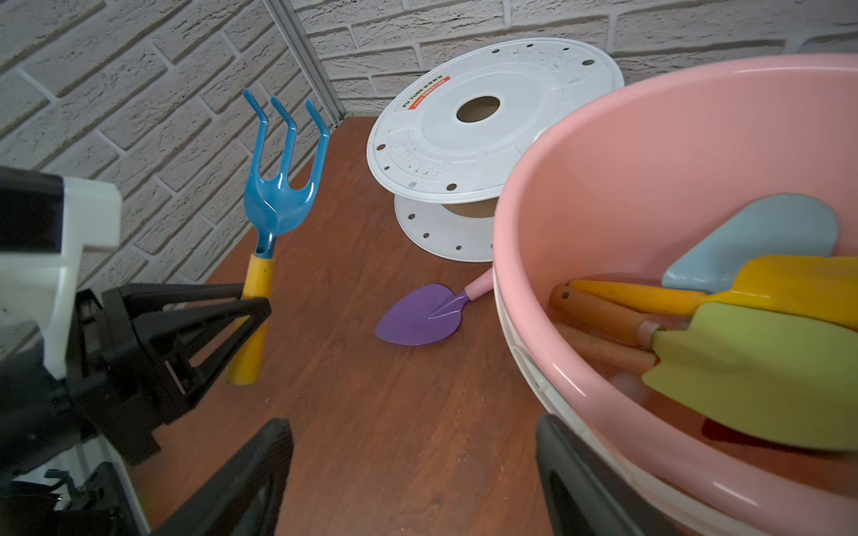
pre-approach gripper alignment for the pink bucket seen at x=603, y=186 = right 13.9cm / up 3.6cm
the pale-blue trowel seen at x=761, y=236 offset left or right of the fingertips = right 22.7cm
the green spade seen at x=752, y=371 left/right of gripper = right
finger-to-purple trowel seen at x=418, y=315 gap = 25.9cm
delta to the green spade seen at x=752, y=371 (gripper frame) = right 18.2cm / down 3.4cm / forward 6.0cm
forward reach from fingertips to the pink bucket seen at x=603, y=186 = 16.2cm
